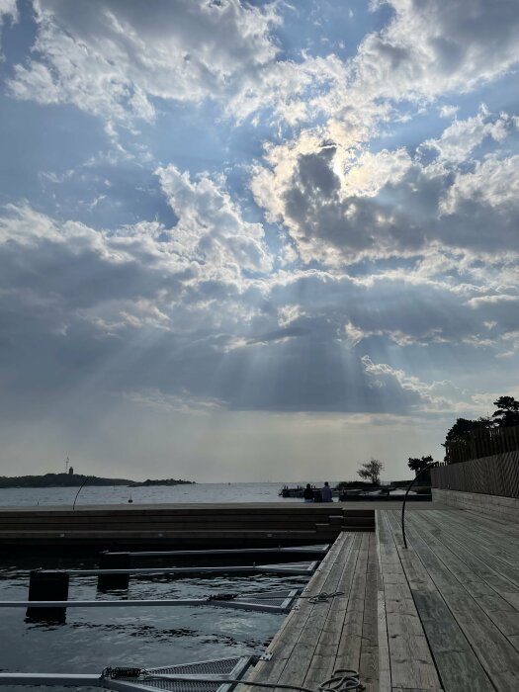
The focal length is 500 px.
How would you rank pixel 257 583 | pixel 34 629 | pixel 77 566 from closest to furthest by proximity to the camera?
pixel 34 629, pixel 257 583, pixel 77 566

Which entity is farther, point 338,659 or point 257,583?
point 257,583

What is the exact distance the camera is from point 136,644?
9.20m

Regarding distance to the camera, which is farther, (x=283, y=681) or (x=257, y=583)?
(x=257, y=583)

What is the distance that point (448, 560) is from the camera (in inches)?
305

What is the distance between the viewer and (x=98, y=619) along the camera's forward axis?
1117 centimetres

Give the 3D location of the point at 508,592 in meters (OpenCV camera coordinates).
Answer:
(2.73, 2.70, 5.49)

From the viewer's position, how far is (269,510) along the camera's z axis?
64.3 ft

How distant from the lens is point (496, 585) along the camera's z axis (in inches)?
230

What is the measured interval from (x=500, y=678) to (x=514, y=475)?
42.4 feet

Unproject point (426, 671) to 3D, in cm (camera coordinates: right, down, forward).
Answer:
(111, 217, 334)

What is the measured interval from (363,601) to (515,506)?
9.01 m

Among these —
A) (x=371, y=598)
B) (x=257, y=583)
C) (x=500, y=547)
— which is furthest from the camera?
(x=257, y=583)

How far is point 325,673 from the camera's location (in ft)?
13.8

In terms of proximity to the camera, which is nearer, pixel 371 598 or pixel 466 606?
pixel 466 606

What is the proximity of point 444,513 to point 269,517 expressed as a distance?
6.38m

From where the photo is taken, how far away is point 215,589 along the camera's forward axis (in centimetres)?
1332

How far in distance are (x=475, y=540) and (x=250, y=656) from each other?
20.5ft

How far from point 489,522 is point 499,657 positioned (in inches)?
461

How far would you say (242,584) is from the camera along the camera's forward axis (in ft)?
44.6

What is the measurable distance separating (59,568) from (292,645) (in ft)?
46.1

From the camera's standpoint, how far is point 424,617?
4.60 m

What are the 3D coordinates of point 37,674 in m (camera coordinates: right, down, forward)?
(-2.90, 4.28, 6.54)
